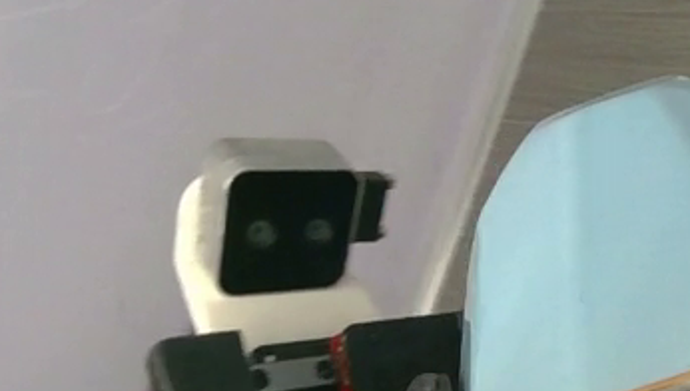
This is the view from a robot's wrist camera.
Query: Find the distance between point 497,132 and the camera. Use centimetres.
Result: Point 497,132 sits about 74.7 cm away.
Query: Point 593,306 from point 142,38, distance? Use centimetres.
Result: approx 60.6 cm
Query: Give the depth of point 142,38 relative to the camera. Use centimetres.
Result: Maybe 67.5 cm.
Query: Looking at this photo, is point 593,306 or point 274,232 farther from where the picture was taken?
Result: Farther: point 274,232
